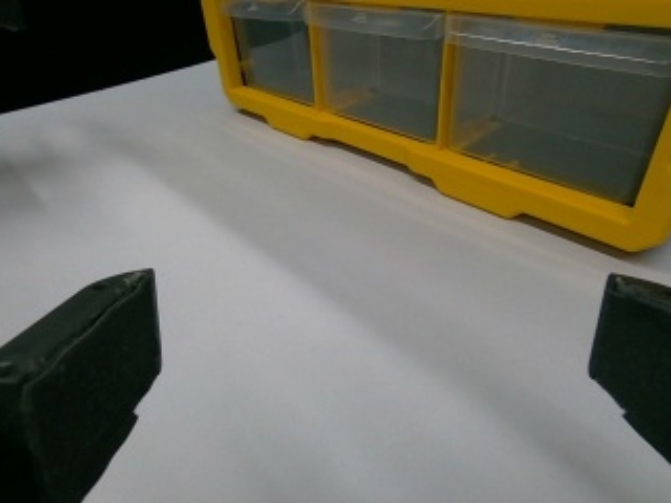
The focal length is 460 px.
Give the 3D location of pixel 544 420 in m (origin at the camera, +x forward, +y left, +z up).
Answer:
(0.166, -0.076, -0.061)

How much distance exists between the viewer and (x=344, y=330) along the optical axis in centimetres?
21.0

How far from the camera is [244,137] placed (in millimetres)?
411

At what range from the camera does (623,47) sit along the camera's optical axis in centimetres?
19.3

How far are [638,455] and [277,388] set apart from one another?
130mm

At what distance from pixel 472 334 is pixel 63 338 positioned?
0.560 ft

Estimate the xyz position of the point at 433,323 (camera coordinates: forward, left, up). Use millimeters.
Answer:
(209, -44, -33)

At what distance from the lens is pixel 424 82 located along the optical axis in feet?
0.956

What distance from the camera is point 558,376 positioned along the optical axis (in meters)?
0.181

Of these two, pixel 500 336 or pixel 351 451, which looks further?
pixel 500 336

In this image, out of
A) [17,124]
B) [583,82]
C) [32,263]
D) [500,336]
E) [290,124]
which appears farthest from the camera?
[17,124]

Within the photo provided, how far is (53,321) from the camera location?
70 mm

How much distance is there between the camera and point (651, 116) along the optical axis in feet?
0.672

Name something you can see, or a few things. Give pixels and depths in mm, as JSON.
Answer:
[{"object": "box", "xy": [472, 95], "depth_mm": 268}]

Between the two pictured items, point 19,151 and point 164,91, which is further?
point 164,91

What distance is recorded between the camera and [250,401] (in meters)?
0.182

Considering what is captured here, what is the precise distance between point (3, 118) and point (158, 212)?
351mm

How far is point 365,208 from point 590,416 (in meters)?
0.172
